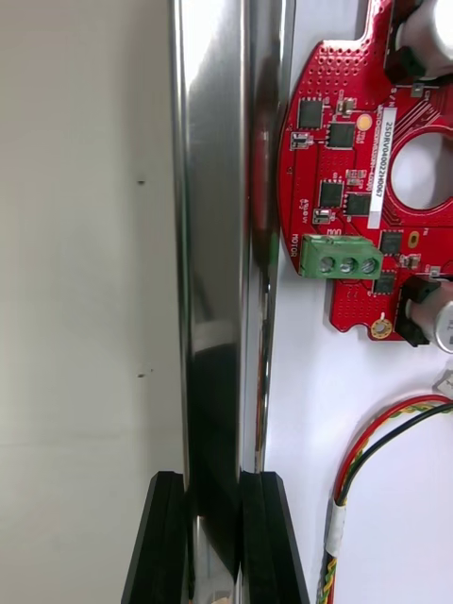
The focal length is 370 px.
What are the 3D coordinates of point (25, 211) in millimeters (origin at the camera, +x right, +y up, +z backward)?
(-57, 27, -110)

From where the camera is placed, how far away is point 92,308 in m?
0.12

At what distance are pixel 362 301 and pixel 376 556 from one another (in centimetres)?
12.7

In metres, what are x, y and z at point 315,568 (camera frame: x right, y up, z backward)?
(0.044, -0.122, -0.168)

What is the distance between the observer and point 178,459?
0.469ft

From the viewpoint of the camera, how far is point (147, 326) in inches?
4.93

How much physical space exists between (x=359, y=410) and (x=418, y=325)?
4.4cm

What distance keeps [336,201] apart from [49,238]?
0.288 ft

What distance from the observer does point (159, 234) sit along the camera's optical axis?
116mm

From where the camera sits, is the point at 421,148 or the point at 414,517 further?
the point at 414,517

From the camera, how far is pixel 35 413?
0.432ft

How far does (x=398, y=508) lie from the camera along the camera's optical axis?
0.16 m

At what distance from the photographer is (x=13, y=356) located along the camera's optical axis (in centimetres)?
12.4

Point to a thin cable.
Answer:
[374,447]

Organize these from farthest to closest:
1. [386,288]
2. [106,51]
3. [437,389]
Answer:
[437,389], [386,288], [106,51]

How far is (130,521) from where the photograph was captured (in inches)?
5.92

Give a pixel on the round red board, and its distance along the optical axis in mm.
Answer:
(353, 189), 112 mm

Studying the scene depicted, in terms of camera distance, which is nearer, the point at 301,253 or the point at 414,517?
the point at 301,253

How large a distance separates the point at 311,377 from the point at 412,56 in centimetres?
10.2
